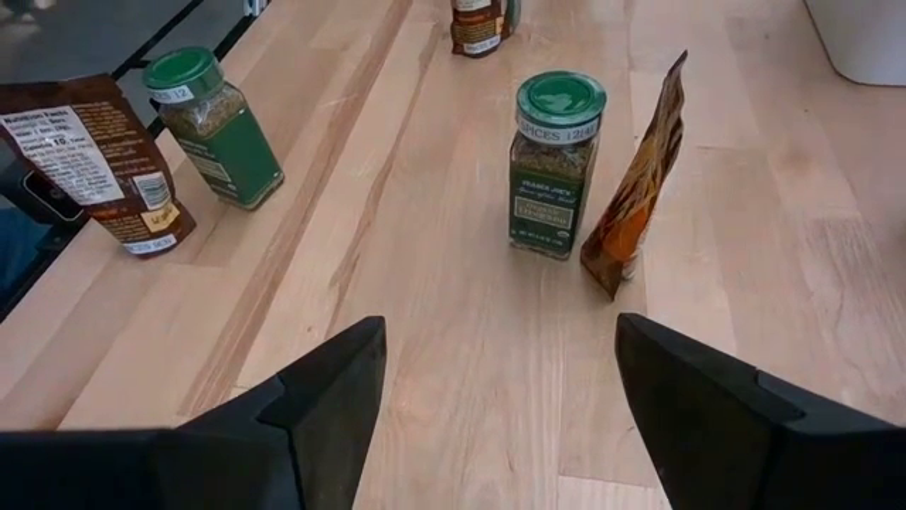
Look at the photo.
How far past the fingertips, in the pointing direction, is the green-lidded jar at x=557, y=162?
Looks like 5.5in.

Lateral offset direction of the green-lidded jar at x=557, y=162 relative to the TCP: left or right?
right

